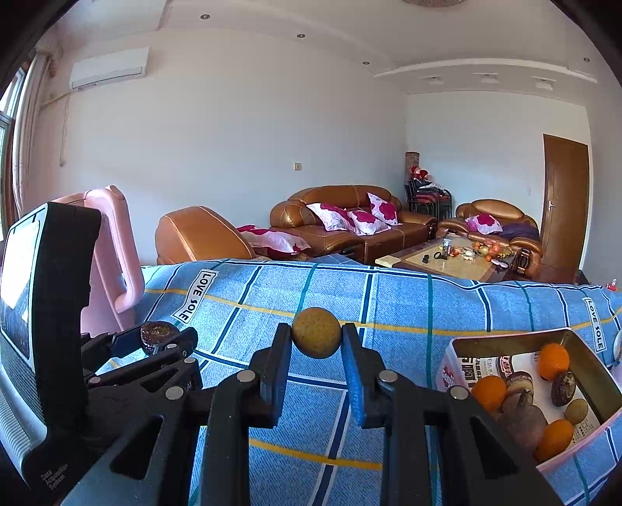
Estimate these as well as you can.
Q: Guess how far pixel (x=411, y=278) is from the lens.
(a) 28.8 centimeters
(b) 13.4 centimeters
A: a
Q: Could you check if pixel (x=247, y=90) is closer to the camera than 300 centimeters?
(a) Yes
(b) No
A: a
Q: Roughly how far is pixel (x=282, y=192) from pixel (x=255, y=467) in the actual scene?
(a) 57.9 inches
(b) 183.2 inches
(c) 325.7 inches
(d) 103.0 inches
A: d
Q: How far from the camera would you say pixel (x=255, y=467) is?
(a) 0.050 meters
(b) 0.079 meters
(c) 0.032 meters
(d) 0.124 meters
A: d
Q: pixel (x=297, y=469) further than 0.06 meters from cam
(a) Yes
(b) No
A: a
